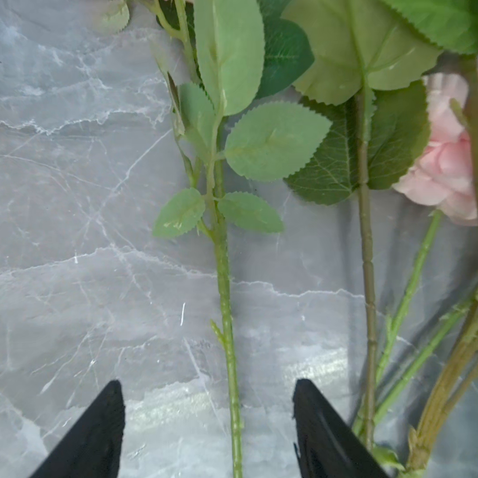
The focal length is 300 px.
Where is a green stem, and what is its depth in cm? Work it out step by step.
Pixel: (410, 289)
Endpoints: (376, 376), (440, 211)
Apparent span = sqrt((440 - 376)^2 + (376 - 211)^2) = 177 px
Actual span: about 8.5 cm
Depth = focal length * actual span / apparent span = 300 * 8.5 / 177 = 14.4 cm
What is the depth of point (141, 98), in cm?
18.5
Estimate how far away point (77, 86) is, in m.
0.190
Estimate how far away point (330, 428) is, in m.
0.070
